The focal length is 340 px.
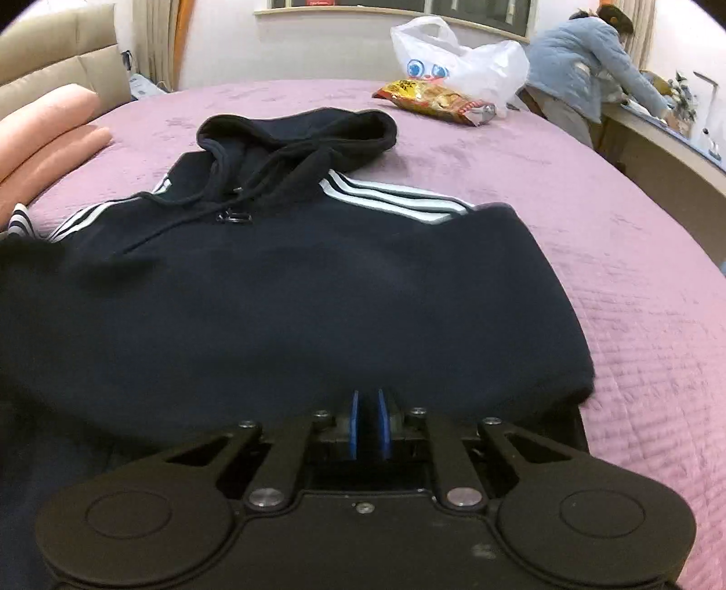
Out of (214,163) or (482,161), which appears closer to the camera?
(214,163)

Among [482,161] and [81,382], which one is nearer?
[81,382]

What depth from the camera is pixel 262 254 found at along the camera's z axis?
211mm

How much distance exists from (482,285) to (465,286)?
0.010 meters

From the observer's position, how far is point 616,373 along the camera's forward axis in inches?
7.82

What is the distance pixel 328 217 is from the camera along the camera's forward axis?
0.283m

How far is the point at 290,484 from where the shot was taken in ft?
0.200

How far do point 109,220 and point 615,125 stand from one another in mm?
2457

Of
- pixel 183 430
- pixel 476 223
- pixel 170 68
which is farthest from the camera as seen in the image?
pixel 170 68

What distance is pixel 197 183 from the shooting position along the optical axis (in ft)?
1.009

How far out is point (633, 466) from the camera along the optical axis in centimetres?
14.8

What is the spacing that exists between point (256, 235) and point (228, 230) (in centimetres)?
2.9

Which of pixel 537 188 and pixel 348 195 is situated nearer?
pixel 348 195

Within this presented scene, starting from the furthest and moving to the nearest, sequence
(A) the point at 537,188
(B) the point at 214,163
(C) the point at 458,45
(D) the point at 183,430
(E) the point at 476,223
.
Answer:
(C) the point at 458,45 > (A) the point at 537,188 > (B) the point at 214,163 > (E) the point at 476,223 > (D) the point at 183,430

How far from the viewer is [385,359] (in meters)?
0.159

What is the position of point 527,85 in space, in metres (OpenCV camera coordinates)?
(0.666, -0.973, 1.055)

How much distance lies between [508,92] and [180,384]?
993 mm

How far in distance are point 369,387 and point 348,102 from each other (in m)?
0.793

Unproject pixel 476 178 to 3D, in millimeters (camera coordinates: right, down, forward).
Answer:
(144, -187, 412)

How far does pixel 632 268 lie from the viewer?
30.6 cm

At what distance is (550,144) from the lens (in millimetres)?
669

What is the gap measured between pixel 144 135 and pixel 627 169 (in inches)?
95.45

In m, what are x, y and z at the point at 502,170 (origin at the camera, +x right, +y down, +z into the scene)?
(0.202, -0.221, 0.450)
